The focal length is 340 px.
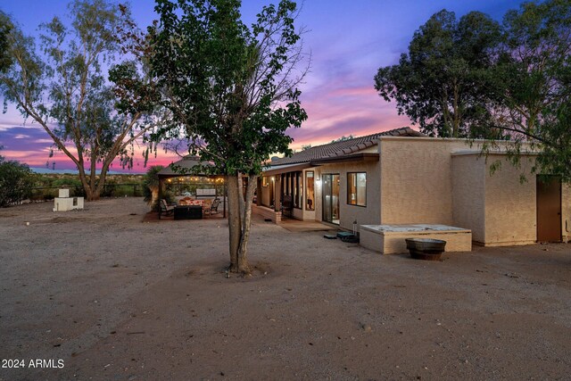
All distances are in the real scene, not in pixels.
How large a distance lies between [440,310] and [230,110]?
16.6 feet

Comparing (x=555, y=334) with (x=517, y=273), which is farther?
(x=517, y=273)

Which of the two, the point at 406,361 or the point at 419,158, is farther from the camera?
the point at 419,158

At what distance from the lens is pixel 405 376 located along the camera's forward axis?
313 cm

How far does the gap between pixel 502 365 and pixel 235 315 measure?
310 centimetres

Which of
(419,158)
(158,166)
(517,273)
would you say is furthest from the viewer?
(158,166)

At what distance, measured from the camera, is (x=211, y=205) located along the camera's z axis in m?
18.9

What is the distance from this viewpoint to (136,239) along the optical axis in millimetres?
10852

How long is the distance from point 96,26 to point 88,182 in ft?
42.9

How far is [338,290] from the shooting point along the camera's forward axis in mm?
5723

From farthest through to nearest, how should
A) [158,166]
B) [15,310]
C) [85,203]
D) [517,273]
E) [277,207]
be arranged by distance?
1. [85,203]
2. [158,166]
3. [277,207]
4. [517,273]
5. [15,310]

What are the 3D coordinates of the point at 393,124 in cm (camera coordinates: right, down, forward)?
(938, -572, 2938)

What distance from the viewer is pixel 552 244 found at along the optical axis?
1018 centimetres

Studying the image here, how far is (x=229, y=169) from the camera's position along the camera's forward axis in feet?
20.5

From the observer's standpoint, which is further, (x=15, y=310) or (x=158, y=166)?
(x=158, y=166)

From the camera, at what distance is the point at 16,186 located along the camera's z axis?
73.6 ft

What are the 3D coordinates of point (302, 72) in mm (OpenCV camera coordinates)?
(361, -2443, 7039)

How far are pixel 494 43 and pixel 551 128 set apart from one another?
20.3m

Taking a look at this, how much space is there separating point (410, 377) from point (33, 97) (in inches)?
1307

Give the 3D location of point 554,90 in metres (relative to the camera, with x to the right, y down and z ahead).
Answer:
(5.84, -2.17, 7.36)

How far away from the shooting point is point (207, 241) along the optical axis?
10453 mm

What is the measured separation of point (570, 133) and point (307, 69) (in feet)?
17.9

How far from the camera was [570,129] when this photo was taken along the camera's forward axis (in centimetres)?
683
